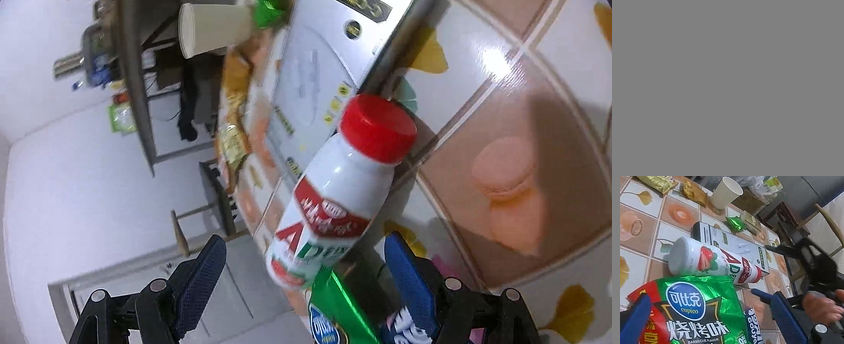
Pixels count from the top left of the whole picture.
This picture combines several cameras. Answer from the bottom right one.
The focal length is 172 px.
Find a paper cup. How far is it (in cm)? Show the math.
Pixel: (727, 195)
Edge pixels: (717, 185), (731, 202)
Size in the image = sqrt((731 - 717)^2 + (202 - 185)^2) = 22 px
True size: about 6.3 cm
Distance from the camera = focal length * true size / size in the image = 172 * 6.3 / 22 = 49.3 cm
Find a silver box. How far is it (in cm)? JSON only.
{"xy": [733, 245], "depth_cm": 38.7}
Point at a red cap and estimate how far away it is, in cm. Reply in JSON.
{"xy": [759, 274], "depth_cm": 35.8}
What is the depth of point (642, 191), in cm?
35.4
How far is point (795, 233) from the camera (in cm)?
118.2
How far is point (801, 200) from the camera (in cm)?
178.0
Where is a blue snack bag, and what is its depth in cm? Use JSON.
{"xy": [752, 334], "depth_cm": 24.5}
